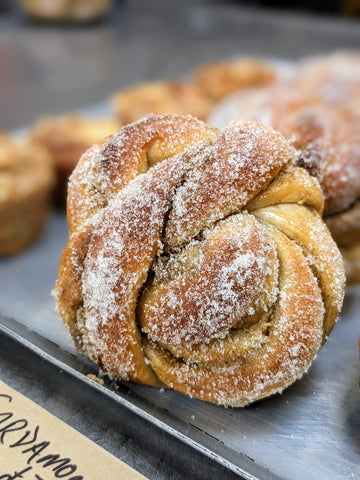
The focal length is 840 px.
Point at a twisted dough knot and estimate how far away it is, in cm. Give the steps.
Pixel: (198, 259)
Endpoints: (100, 145), (298, 377)
Span in the image = √((298 − 100)² + (377 − 145)²) = 305 px
True span ≈ 10.0 cm
Depth = focal length × true span ÷ span in the image = 840 × 10.0 ÷ 305 = 27.5 cm
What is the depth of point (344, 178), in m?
0.32
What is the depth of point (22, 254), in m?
0.39
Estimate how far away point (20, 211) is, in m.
0.40
